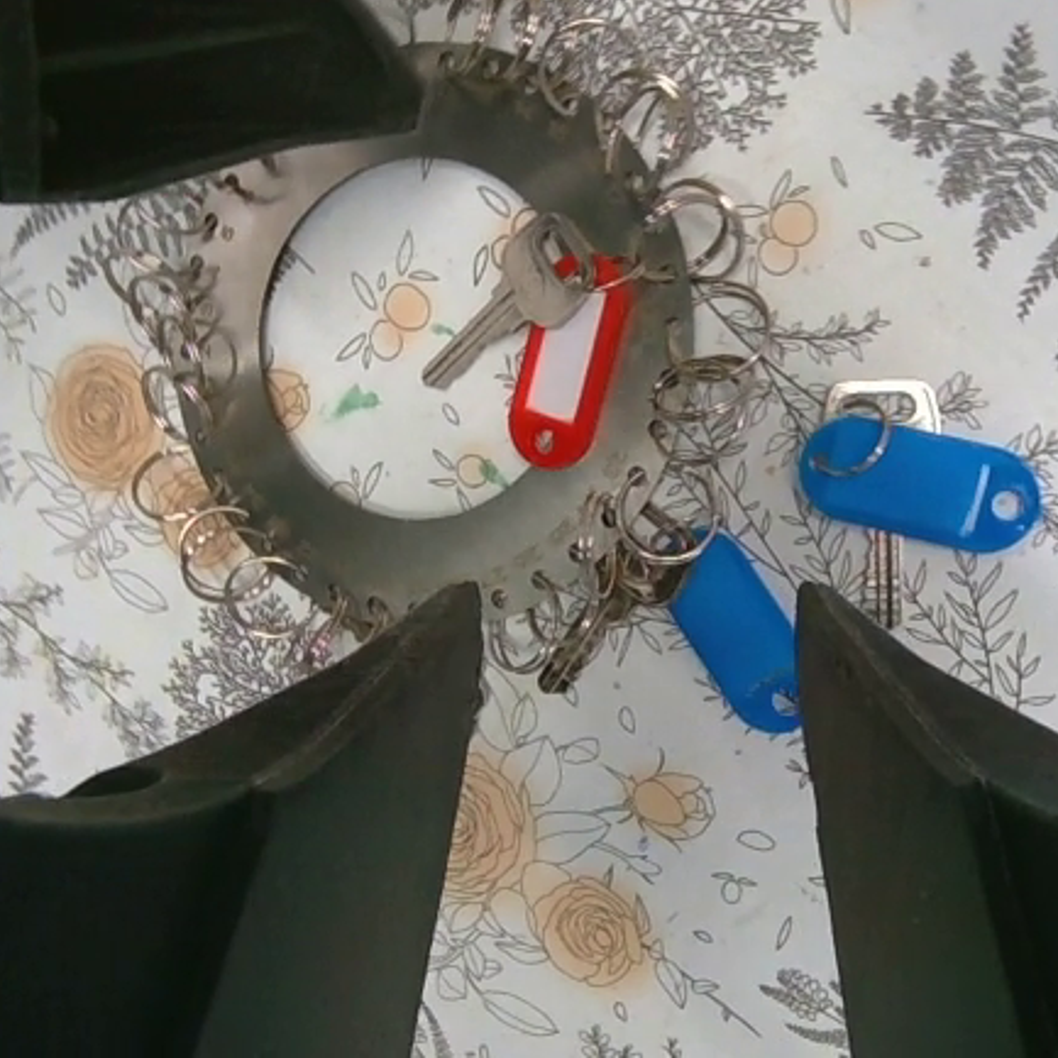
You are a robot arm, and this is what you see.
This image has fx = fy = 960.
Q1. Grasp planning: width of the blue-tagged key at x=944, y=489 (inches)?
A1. The blue-tagged key at x=944, y=489: about 0.9 inches.

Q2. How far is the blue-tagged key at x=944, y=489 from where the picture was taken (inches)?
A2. Its depth is about 7.7 inches.

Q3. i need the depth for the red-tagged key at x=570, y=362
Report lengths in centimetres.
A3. Looks like 21.5 centimetres.

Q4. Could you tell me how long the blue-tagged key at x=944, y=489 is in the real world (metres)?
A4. 0.049 metres.

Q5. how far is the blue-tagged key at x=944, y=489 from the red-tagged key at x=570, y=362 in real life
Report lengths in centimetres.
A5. Estimated: 8.5 centimetres.

